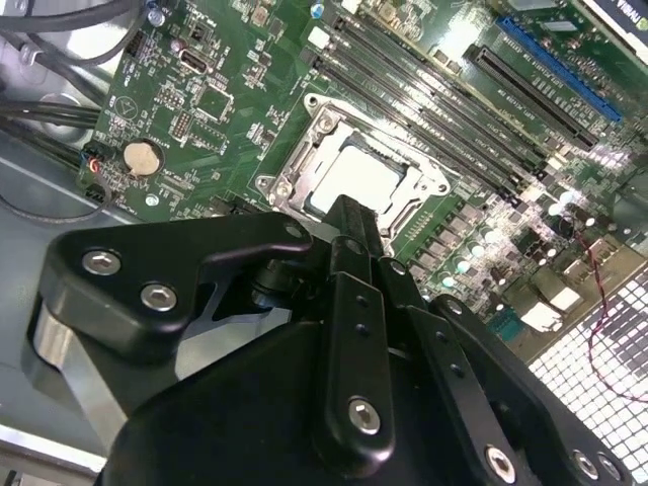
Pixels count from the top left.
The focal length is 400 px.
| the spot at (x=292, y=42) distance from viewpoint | 0.209m |
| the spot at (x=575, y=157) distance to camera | 0.242m |
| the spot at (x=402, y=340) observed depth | 0.097m |
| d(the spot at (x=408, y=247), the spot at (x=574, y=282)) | 0.113m |
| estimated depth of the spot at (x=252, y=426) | 0.061m |
